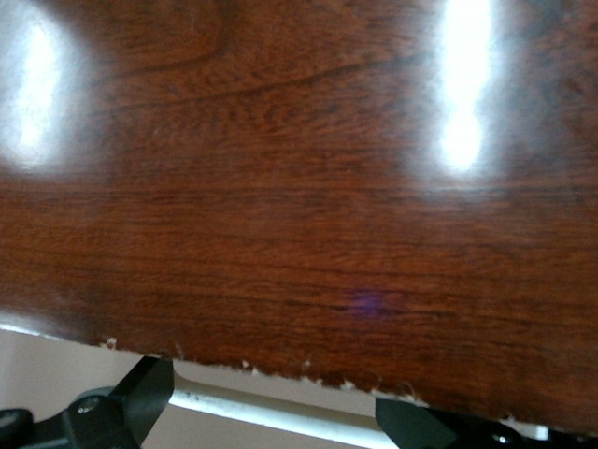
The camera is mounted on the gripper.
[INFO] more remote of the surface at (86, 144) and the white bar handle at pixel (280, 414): the white bar handle at pixel (280, 414)
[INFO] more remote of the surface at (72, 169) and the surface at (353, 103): the surface at (72, 169)
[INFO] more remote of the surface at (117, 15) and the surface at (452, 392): the surface at (117, 15)
